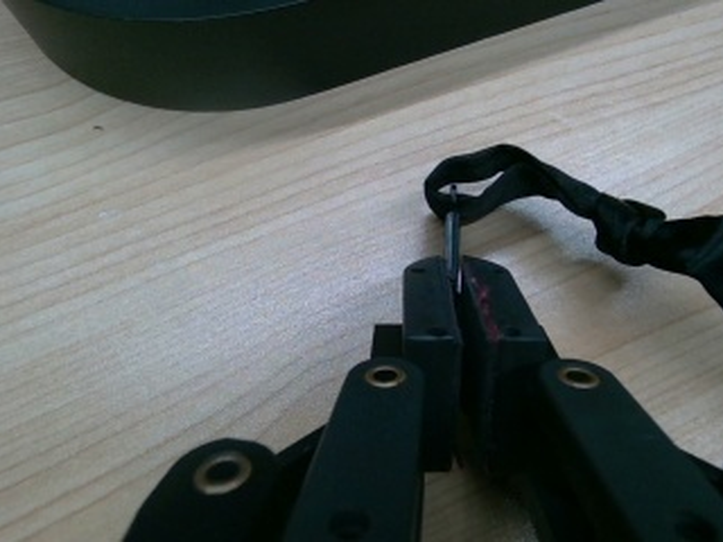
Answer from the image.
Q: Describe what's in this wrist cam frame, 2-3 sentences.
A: A black two-jaw gripper reaches up from the bottom of the frame over a light wood-grain surface, with a thin metal pin between its fingertips. A loop of black cord or fabric strap sits around the tip of the pin and trails off to the right. Part of a dark object with a rounded corner is visible at the top left.
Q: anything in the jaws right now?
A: Yes, a thin metal pin-like piece is between the fingertips, with its tip inside a black fabric loop.
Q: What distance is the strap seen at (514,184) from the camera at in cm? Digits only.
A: 10.3
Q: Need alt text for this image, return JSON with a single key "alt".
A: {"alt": "Black robot gripper with a thin metal pin at its fingertips inside a black strap loop, over a light wood-grain surface"}
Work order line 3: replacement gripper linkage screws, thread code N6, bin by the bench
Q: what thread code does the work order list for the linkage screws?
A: The work order lists thread code N6.
